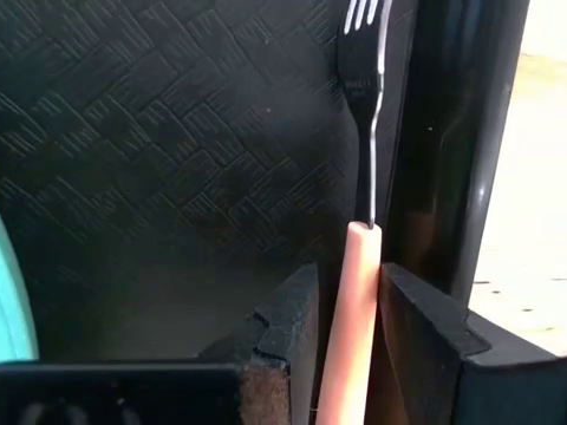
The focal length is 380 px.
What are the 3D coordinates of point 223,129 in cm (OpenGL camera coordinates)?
(-1.6, 2.2, -10.5)

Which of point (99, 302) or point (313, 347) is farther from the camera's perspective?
point (99, 302)

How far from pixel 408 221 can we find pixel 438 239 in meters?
0.011

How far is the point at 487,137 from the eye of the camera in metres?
0.099

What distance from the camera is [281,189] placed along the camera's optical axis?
11.2 centimetres

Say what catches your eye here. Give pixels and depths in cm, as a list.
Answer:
- tines [363,18]: 10.0 cm
- fork [363,72]: 10.0 cm

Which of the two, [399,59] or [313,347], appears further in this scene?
[399,59]

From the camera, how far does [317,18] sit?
4.02 inches

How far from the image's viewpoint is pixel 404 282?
0.088 metres

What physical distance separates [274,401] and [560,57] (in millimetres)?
142

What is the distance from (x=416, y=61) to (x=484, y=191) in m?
0.042

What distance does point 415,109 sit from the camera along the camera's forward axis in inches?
4.32

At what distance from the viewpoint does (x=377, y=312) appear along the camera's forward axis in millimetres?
106

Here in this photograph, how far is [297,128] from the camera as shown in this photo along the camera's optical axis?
0.356 feet

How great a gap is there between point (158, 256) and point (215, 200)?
2.3 cm

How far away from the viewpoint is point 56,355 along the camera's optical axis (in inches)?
4.42

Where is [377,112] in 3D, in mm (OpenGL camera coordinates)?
(25, 27, -102)
